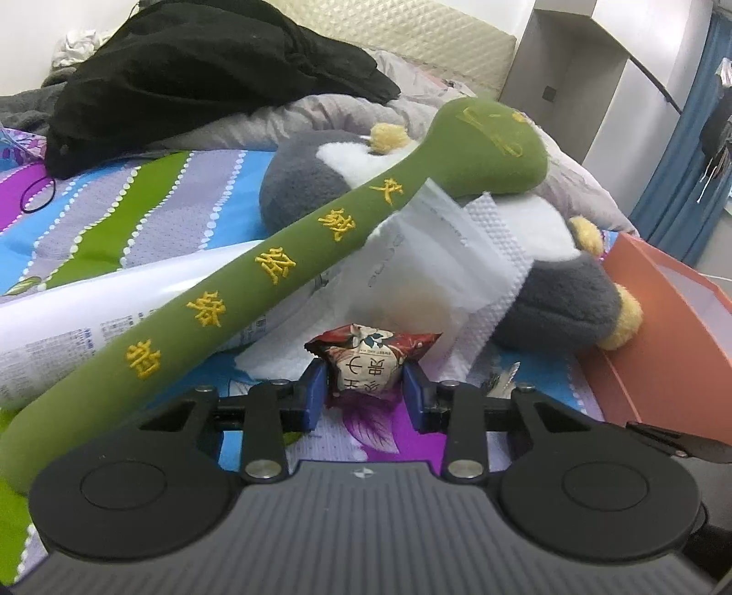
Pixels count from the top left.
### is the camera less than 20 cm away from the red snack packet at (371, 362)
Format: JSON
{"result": true}

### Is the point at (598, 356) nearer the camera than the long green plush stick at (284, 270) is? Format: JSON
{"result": false}

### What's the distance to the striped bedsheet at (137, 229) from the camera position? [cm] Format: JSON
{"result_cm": 23.2}

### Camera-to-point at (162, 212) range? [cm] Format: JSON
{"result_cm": 25.8}

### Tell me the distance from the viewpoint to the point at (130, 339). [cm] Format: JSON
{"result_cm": 12.1}

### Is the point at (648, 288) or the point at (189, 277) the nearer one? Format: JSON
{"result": "point at (189, 277)"}

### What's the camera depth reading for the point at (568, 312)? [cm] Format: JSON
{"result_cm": 19.7}

